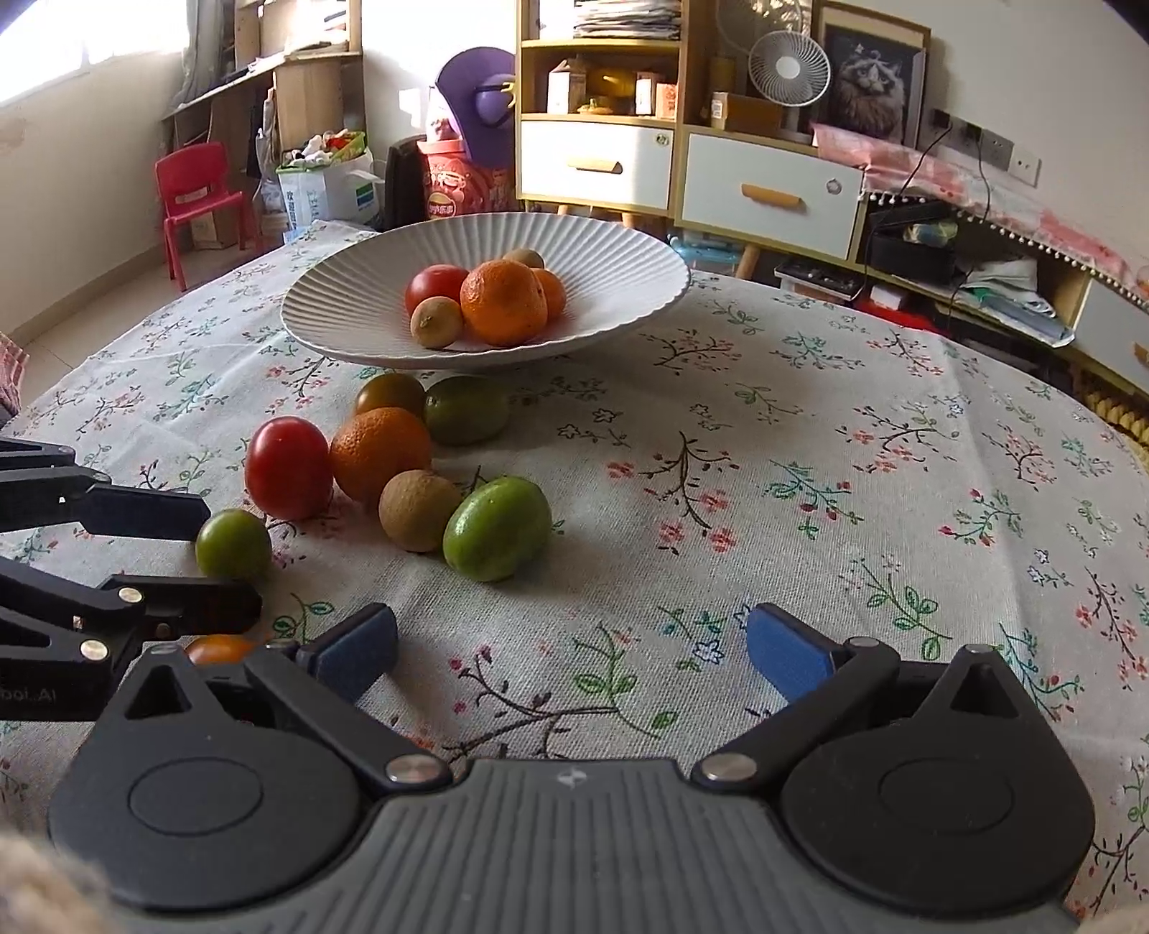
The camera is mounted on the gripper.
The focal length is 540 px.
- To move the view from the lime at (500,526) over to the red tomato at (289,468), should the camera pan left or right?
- Left
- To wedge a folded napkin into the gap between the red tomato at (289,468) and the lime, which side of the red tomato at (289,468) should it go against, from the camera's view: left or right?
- Right
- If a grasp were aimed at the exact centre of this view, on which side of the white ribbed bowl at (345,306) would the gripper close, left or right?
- Right
